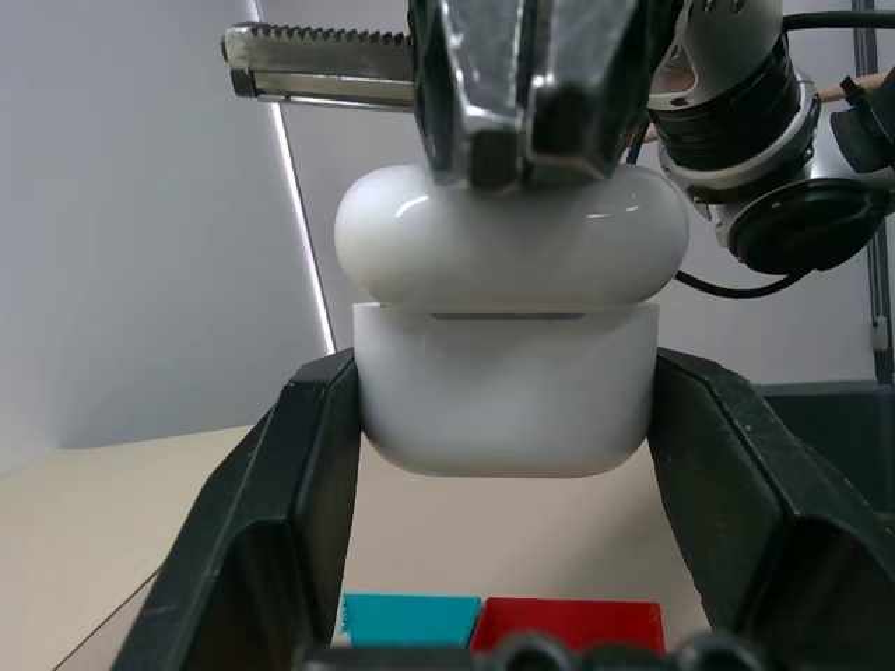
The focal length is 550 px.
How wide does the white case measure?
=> 4.7 centimetres
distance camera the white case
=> 8.2 centimetres
